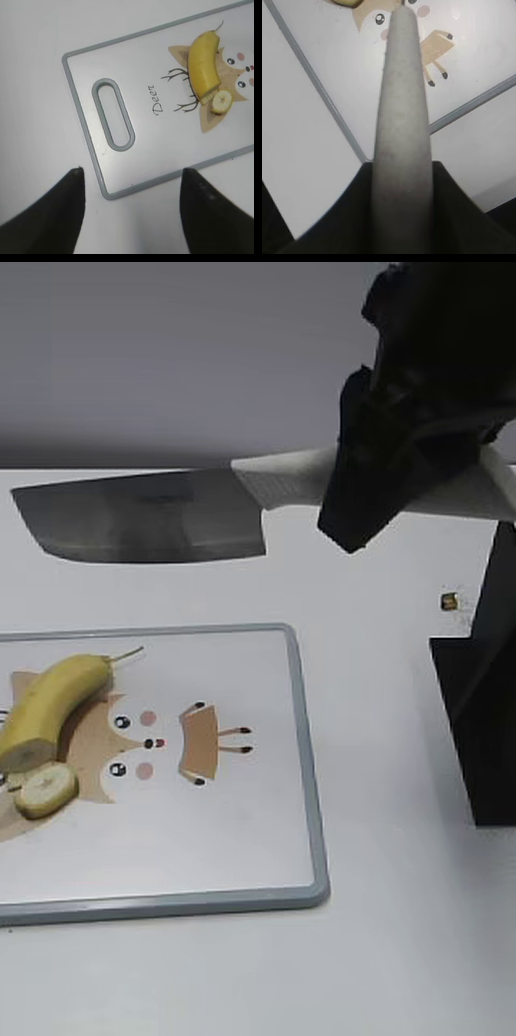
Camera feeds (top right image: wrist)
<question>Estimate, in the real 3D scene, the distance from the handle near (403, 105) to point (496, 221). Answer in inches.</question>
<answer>around 10.2 inches</answer>
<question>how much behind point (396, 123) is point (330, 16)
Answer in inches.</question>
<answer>around 9.3 inches</answer>
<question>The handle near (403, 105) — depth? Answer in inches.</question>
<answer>around 4.1 inches</answer>
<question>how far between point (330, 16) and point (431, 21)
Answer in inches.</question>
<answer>around 4.1 inches</answer>
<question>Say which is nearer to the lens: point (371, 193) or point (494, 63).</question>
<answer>point (371, 193)</answer>
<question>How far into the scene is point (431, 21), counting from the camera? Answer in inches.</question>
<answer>around 12.6 inches</answer>
